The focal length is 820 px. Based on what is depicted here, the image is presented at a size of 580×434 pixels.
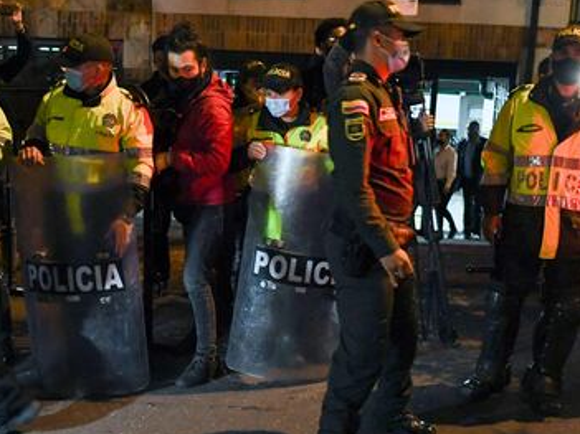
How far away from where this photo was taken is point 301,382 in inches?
186

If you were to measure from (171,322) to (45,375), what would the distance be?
1481 millimetres

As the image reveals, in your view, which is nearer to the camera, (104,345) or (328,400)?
(328,400)

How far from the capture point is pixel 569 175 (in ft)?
13.6

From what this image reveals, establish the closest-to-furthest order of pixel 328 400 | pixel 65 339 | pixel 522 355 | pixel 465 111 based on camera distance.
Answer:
pixel 328 400, pixel 65 339, pixel 522 355, pixel 465 111

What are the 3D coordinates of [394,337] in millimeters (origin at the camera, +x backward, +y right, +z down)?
(-3827, 489, 562)

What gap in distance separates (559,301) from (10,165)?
302 cm

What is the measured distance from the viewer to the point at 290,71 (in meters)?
4.70

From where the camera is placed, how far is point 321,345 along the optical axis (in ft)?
15.3

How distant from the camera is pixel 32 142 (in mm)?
4681

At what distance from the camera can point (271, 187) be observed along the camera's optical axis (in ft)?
14.7

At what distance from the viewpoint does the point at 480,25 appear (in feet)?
39.7

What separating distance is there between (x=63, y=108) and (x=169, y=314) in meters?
2.03

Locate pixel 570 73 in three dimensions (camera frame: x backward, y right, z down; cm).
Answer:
(-405, 142, -73)

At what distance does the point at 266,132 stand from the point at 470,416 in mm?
1992

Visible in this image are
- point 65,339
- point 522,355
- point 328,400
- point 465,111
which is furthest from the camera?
point 465,111

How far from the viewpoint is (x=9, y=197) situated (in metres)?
5.19

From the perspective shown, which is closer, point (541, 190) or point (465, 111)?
point (541, 190)

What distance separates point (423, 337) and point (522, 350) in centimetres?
66

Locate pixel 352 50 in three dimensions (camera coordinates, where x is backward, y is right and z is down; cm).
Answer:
(-364, 28, -75)

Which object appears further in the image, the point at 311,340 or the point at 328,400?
the point at 311,340

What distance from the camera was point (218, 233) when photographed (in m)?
4.89

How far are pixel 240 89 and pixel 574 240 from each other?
2619mm
